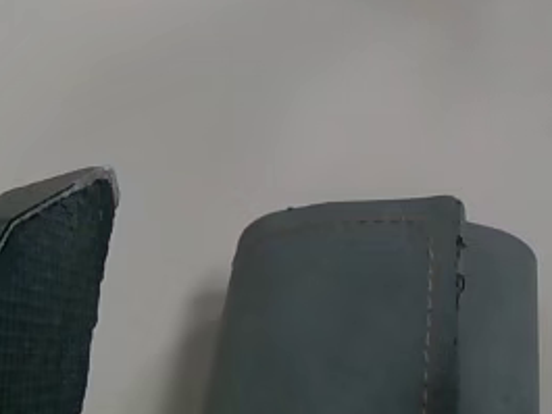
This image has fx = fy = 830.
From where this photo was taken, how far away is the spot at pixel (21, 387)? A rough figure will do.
Around 77 millimeters.

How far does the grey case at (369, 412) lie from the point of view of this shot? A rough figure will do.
139 millimeters, roughly.

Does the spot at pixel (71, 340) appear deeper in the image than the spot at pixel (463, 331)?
No.

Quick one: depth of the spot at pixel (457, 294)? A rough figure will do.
149 millimeters.

